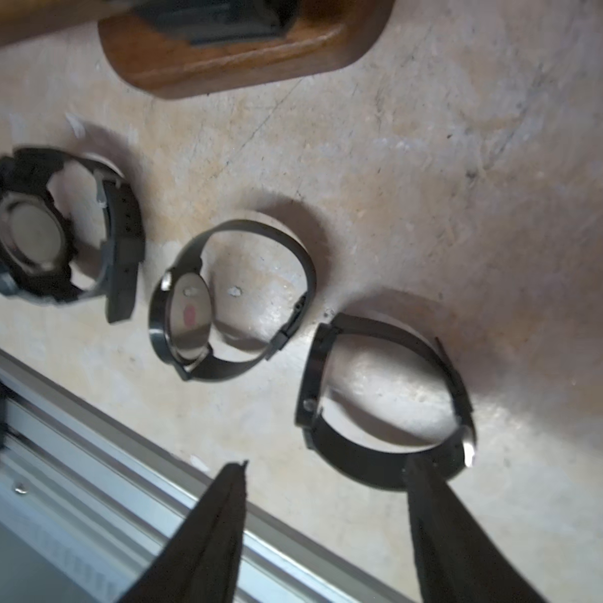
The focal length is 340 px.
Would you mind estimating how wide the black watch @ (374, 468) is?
6.7 centimeters.
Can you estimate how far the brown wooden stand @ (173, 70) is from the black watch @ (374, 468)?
17.5 centimeters.
